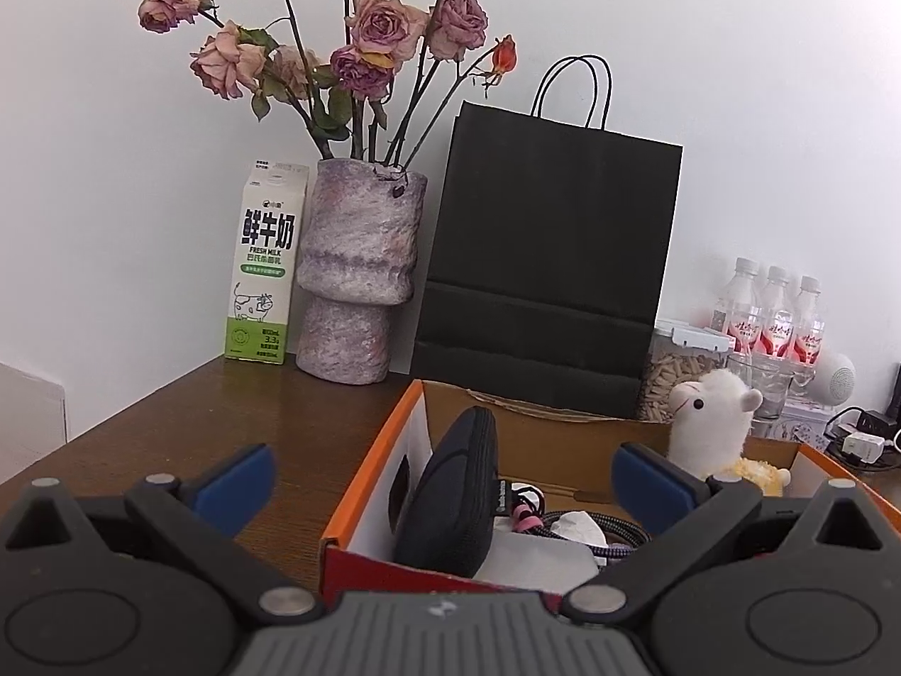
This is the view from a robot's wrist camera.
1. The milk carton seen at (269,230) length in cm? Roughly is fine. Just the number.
23
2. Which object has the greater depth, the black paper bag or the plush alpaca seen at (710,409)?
black paper bag
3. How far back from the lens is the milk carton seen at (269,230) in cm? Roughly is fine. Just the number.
57
